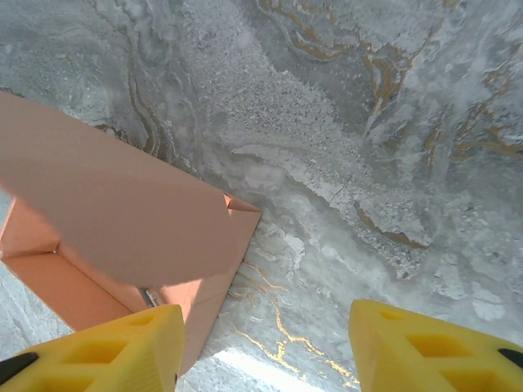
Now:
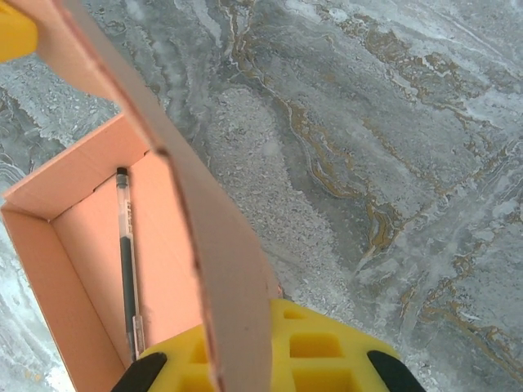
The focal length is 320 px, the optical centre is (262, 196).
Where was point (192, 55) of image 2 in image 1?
out of view
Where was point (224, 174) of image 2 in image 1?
[206, 85]
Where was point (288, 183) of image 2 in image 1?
[271, 67]
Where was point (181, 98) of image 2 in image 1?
[147, 27]
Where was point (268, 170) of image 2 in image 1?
[247, 62]
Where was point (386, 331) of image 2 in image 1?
[414, 186]
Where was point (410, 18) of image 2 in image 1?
out of view
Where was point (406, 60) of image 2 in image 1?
out of view
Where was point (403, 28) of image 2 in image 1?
out of view
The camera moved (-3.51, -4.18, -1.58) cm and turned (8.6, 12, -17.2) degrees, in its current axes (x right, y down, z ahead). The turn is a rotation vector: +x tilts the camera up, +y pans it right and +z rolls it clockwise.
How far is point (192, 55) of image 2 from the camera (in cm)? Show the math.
In image 1: out of view, so can't triangulate
Depth by eye ≈ 27.0 cm
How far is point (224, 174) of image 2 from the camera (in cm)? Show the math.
In image 1: (206, 85)
Lens distortion: small
Corrected for the turn = (206, 85) rotated by (-8.6, -12, 17.2) degrees = (168, 111)
Shift in y = 111 - 174 = -63 px
Pixels from centre = 111 - 196 = -85 px
Depth = (focal length × move down - pixels from centre × move ahead) / shift = (320 × (-4.18) - (-85) × (-1.58)) / (-63) = (-1337.6 - 134.3) / (-63) = -1471.9 / (-63) = 23.4 cm
